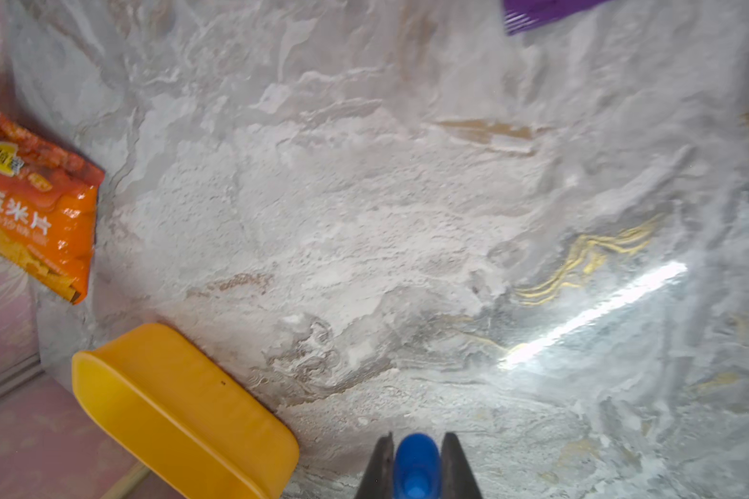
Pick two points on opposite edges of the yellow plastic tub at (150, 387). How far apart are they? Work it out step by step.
True size: about 21.2 cm
Edges: (101, 347), (277, 497)
Size in pixels = sqrt((277 - 101)^2 + (497 - 347)^2) = 231 px
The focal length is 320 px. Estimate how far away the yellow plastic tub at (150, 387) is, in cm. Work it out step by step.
Distance = focal length * true size / size in pixels = 320 * 21.2 / 231 = 29.4 cm
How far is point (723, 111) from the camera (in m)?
0.129
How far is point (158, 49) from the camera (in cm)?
20.2
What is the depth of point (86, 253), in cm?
31.1
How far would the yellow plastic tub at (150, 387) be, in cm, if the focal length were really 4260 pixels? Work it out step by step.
Distance = focal length * true size / size in pixels = 4260 * 21.2 / 231 = 391.0 cm
